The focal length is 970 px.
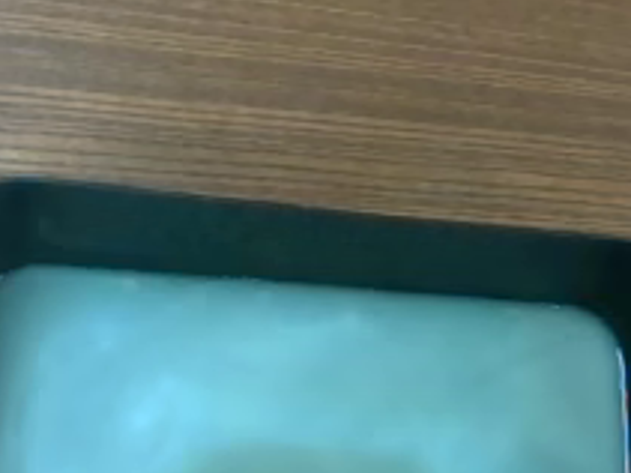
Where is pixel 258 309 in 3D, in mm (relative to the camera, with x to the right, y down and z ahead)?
(-13, 19, 254)

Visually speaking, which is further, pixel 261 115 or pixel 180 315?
pixel 261 115

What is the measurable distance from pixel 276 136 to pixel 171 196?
5.9cm

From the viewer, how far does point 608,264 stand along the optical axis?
0.242 meters

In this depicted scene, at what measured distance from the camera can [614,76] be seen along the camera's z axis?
0.972ft

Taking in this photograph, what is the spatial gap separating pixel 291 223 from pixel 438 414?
0.066m

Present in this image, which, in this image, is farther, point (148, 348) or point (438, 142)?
point (438, 142)

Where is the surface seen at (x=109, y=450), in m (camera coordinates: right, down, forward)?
(-0.047, 0.050, 0.239)

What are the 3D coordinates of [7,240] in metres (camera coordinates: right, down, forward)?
(-0.069, 0.001, 0.235)

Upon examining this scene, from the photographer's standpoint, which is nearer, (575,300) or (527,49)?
(575,300)

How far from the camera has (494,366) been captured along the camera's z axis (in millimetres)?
258

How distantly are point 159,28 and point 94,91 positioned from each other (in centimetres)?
2.6

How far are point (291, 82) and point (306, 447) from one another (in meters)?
0.102

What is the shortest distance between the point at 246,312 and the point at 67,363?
1.72 inches

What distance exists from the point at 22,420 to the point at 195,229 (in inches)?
2.35

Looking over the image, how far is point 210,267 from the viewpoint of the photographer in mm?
251

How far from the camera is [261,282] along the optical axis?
256mm

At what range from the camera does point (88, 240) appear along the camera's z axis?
0.239 metres

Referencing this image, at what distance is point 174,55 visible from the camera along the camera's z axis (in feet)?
0.906

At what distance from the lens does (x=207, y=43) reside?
27.8 centimetres

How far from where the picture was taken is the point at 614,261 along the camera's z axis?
24.0cm
